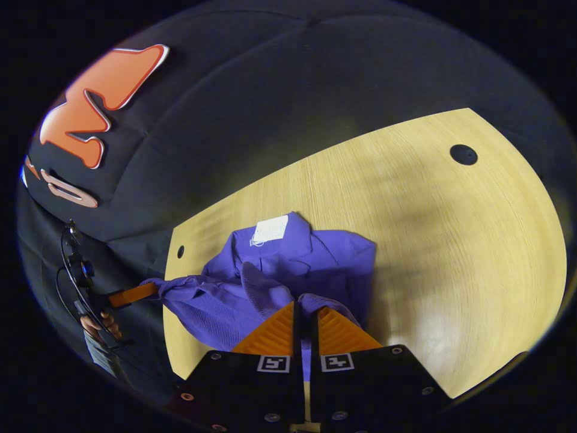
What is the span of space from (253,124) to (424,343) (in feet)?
1.481

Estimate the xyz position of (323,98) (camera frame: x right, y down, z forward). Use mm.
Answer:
(54, -217, 255)

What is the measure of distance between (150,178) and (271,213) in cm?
31.3

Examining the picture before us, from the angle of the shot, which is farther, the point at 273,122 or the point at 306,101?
the point at 273,122

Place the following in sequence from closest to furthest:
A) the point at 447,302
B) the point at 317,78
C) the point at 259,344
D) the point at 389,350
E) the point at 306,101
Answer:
the point at 389,350 → the point at 259,344 → the point at 447,302 → the point at 317,78 → the point at 306,101

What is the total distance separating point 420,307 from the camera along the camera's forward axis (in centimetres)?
17.4

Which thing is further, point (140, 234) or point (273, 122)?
point (140, 234)

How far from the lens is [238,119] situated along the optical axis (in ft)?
0.910

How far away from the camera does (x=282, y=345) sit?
0.083 m

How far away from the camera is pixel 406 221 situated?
0.242m

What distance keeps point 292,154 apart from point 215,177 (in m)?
0.191

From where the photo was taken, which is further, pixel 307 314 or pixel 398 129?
pixel 398 129

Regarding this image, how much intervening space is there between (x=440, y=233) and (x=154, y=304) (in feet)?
4.073

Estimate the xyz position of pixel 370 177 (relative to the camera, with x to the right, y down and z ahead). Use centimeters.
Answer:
(14.4, -8.0, 31.3)

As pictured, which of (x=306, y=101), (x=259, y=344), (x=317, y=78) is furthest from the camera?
(x=306, y=101)

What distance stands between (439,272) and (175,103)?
457 mm

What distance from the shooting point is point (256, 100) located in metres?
0.244

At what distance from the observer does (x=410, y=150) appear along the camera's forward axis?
0.941 ft

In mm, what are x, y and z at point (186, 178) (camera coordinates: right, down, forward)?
(-243, -104, 408)

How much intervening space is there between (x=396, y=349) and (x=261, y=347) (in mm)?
69

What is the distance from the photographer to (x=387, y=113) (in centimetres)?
29.0

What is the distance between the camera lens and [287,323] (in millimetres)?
107

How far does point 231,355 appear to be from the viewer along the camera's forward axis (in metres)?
0.065
